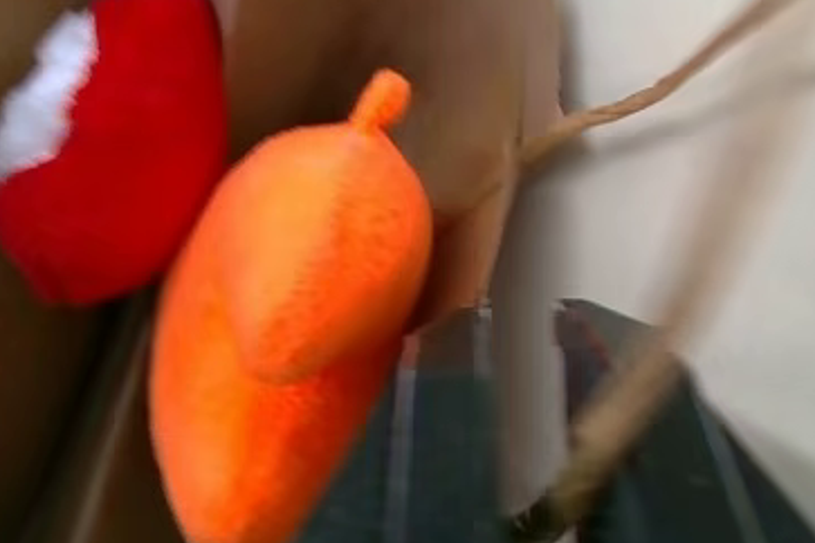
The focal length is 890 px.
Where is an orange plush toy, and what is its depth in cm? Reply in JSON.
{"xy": [290, 315], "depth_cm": 12.6}
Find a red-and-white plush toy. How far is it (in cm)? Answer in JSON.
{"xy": [104, 144], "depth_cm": 16.6}
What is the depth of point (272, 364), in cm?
12.5
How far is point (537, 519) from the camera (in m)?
0.071
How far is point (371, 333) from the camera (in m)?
0.131
